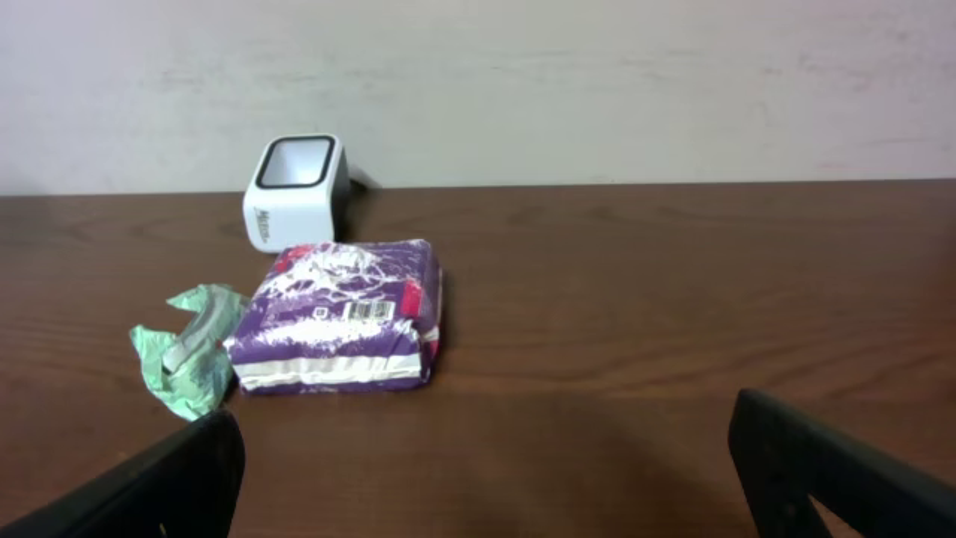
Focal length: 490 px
> Were the barcode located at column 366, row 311 swapped with the green packet located at column 184, row 360, would the barcode move toward the right side of the frame?
A: no
B: yes
A
> When the wrist drifts left in the image from above the green packet located at column 184, row 360, is it going away from or toward the barcode?
A: away from
B: toward
A
